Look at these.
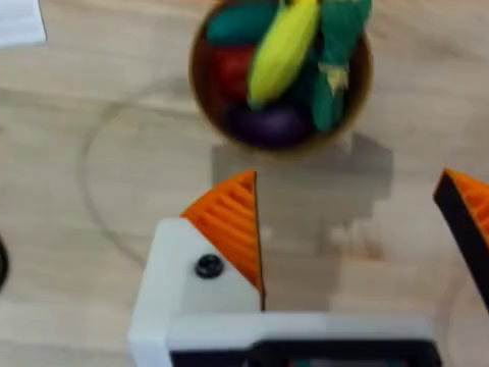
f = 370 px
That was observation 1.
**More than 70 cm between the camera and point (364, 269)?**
No

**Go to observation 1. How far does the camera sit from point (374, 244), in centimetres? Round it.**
About 40 cm

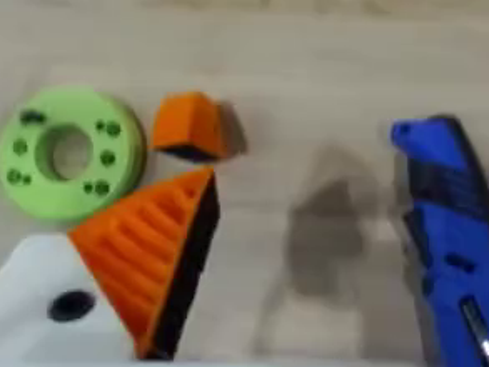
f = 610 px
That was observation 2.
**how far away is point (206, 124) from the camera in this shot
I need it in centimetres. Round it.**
About 37 cm

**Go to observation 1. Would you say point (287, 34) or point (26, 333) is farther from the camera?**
Point (26, 333)

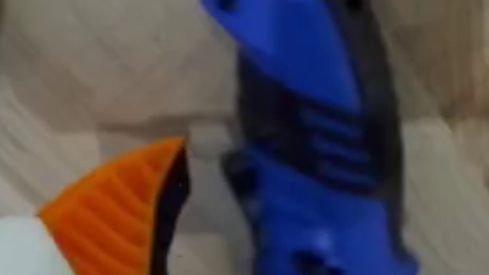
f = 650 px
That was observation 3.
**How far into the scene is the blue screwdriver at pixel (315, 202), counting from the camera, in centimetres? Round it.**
About 17 cm

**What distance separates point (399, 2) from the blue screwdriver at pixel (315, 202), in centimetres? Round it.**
About 7 cm

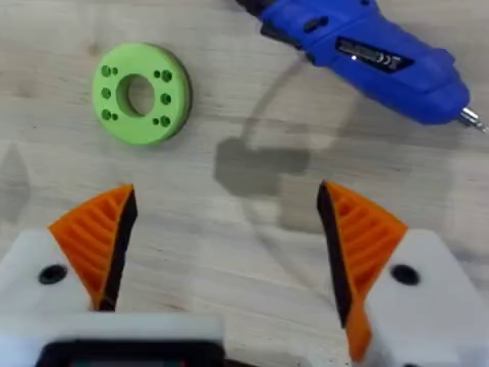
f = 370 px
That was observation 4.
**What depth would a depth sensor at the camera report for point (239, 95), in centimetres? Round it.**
About 33 cm

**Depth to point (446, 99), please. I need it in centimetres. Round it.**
About 26 cm

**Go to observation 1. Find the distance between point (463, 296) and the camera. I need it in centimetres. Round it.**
About 40 cm

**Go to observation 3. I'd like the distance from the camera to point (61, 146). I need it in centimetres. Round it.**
About 23 cm

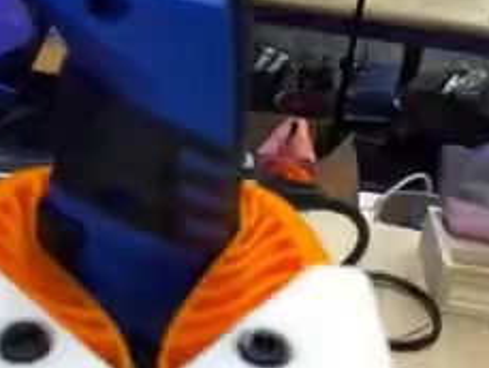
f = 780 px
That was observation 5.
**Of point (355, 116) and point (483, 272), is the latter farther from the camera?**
No

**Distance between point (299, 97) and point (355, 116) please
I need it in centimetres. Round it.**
About 27 cm

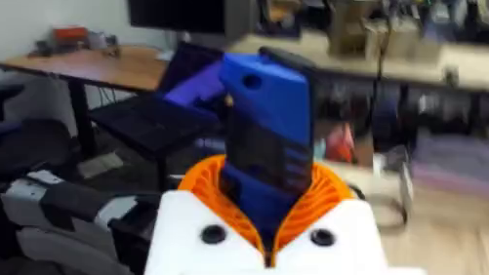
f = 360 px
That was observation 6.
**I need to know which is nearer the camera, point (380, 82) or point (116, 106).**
Point (116, 106)

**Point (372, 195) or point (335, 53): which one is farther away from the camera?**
Point (335, 53)

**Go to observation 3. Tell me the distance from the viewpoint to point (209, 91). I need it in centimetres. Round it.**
About 21 cm

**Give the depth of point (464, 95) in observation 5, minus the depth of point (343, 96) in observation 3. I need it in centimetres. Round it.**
265 cm

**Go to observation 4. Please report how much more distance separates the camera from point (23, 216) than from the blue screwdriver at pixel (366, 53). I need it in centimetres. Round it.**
About 15 cm

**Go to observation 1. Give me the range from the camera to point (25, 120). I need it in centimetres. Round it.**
About 42 cm

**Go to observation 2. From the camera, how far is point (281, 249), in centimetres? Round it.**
About 40 cm

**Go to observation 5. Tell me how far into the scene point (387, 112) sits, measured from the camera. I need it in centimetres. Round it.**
About 285 cm

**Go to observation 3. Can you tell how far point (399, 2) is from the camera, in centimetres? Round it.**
About 20 cm

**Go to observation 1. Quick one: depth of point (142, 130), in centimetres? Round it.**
About 41 cm

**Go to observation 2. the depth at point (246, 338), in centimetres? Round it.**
About 40 cm

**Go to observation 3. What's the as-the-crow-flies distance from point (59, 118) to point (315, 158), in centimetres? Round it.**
About 9 cm

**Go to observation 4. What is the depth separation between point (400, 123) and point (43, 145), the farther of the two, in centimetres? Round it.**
About 7 cm

